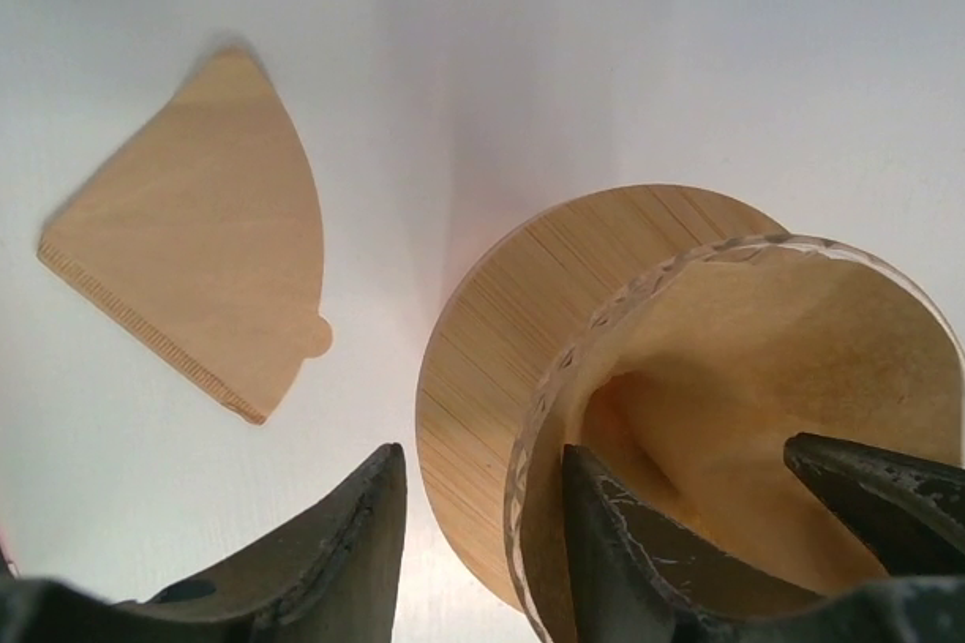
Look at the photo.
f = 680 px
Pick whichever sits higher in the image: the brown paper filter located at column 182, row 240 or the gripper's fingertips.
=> the brown paper filter located at column 182, row 240
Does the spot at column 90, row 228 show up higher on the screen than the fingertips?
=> yes
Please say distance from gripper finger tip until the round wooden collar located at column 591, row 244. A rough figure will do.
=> 6 centimeters
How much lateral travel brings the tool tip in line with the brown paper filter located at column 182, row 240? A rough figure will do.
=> left: 13 centimeters
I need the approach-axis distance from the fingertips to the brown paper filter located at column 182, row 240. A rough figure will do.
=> 14 centimeters
